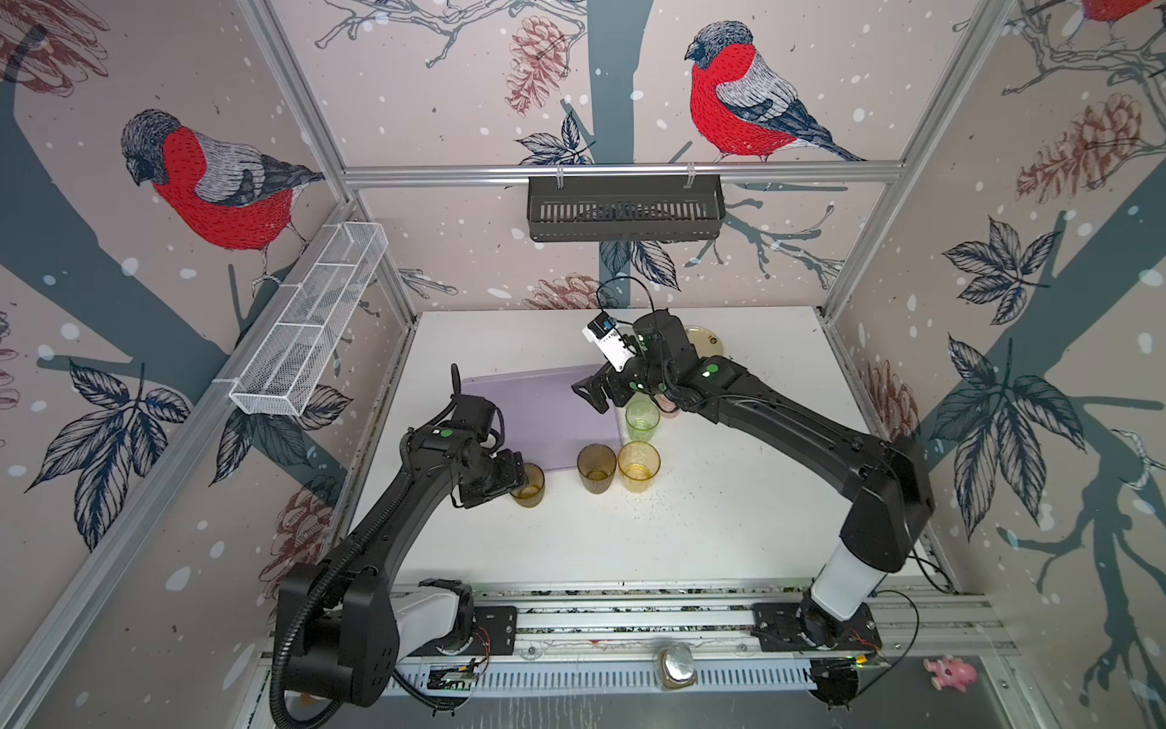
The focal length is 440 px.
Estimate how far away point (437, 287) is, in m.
1.201
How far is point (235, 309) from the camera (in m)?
0.700
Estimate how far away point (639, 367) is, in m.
0.683
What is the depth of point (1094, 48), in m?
0.581
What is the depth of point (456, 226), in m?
1.068
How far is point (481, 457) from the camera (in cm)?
69.5
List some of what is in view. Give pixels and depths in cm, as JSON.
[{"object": "amber yellow glass", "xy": [639, 462], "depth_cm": 93.0}, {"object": "horizontal aluminium bar", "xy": [523, 174], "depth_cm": 93.2}, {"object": "white wire mesh shelf", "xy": [307, 316], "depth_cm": 79.7}, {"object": "bright green glass", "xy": [641, 418], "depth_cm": 98.9}, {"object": "black hanging wire basket", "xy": [623, 211], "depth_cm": 105.9}, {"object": "pink plush toy", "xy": [949, 672], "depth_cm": 68.3}]
